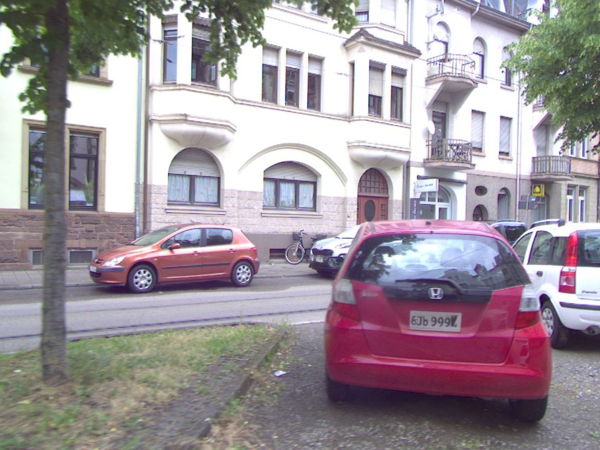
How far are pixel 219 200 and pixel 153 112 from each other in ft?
11.4

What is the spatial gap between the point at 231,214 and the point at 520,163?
17.1 m

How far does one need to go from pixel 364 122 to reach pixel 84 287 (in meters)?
12.5

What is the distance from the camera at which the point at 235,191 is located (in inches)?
655

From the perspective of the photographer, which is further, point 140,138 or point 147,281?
point 140,138

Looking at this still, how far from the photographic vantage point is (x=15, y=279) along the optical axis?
1056cm

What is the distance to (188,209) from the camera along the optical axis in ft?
50.5

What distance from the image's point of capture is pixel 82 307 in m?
7.63

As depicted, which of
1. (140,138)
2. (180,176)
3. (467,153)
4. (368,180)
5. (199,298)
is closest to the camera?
(199,298)

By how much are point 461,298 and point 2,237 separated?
12.5m

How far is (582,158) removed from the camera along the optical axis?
99.8ft

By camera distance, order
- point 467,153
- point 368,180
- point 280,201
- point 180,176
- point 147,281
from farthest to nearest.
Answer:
1. point 467,153
2. point 368,180
3. point 280,201
4. point 180,176
5. point 147,281

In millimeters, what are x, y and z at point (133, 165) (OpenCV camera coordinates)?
(-5103, -1759, 14428)

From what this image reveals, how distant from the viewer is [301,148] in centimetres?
1818

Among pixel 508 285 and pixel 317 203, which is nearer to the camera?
pixel 508 285

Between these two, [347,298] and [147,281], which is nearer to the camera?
[347,298]

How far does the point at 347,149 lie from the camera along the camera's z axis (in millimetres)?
19214

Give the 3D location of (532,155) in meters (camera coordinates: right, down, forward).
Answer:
(11.84, -3.41, 26.45)

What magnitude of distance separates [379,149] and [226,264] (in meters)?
10.0

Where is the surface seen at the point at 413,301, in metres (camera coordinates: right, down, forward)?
(0.82, 0.54, 3.68)

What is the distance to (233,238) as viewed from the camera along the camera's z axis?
470 inches

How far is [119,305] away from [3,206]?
664 centimetres

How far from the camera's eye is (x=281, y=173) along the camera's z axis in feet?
59.4
